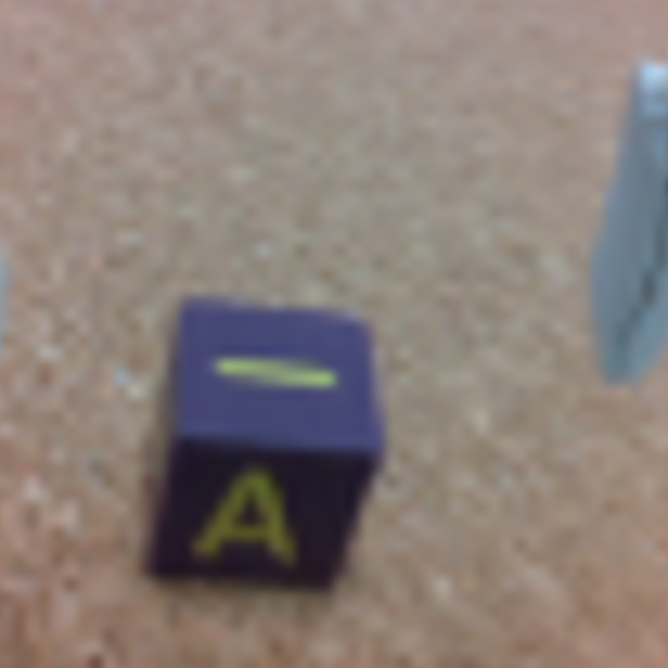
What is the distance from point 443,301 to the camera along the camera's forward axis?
0.317 meters

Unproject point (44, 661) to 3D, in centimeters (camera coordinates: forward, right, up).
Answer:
(22.5, -4.8, -5.4)

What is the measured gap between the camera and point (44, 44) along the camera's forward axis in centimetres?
36.5

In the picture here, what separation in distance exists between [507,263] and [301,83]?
0.086 meters

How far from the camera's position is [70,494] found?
251 mm

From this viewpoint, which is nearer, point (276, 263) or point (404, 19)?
point (276, 263)

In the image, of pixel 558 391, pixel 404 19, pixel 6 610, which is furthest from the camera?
pixel 404 19

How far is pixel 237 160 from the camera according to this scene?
343mm

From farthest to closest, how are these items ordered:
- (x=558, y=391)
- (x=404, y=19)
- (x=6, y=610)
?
(x=404, y=19), (x=558, y=391), (x=6, y=610)

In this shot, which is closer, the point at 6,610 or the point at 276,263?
the point at 6,610

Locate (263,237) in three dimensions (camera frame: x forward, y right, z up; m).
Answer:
(0.321, -0.017, 0.023)

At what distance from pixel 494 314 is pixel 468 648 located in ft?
0.314

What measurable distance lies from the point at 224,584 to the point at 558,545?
0.223 feet

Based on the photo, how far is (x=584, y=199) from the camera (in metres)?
0.362

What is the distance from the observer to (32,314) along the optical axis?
0.935 feet

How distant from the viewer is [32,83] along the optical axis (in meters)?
0.349

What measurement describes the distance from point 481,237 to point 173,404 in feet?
0.447

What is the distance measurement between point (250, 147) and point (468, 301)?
0.241ft

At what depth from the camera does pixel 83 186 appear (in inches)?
12.67

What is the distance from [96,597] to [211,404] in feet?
0.135

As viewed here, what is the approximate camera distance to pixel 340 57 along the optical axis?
392 mm

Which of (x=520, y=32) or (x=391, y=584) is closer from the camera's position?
(x=391, y=584)

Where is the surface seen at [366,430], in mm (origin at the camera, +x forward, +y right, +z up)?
(227, 5, -16)
